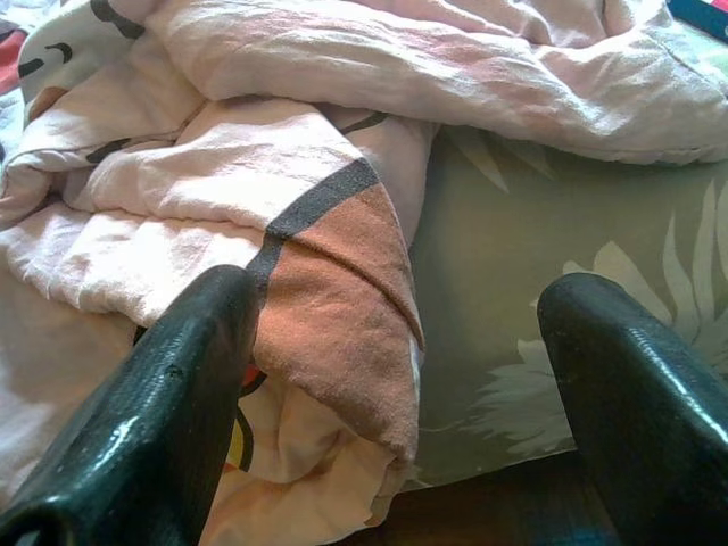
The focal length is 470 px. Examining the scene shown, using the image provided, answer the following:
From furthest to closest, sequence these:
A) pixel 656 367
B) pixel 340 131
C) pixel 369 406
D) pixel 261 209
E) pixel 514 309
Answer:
pixel 514 309
pixel 340 131
pixel 261 209
pixel 369 406
pixel 656 367

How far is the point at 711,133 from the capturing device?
0.17m

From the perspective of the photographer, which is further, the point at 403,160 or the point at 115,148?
the point at 115,148

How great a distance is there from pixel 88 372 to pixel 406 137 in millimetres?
170

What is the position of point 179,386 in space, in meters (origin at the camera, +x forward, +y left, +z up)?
(0.063, 0.026, -0.016)

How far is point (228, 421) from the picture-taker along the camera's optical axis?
0.277ft

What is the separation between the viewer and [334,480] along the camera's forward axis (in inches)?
7.34

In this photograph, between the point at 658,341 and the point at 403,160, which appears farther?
the point at 403,160

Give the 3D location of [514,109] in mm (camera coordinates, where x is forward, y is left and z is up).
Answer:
(168, -55, 61)

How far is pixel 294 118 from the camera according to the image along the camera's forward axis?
0.17 metres

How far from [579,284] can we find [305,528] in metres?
0.16

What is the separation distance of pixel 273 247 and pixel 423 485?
9.85 inches

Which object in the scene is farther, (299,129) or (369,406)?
(299,129)

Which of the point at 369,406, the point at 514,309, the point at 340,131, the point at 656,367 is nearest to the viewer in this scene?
the point at 656,367

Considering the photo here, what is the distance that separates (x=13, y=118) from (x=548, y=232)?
0.31 m

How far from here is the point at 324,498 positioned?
0.19 m

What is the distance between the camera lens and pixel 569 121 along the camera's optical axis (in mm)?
168

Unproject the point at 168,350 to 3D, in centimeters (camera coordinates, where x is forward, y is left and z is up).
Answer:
(6.7, 2.9, -1.1)

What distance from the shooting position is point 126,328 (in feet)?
0.59

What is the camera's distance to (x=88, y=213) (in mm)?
204

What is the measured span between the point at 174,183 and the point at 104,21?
91 mm

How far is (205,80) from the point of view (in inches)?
7.21

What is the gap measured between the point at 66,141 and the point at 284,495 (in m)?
0.19
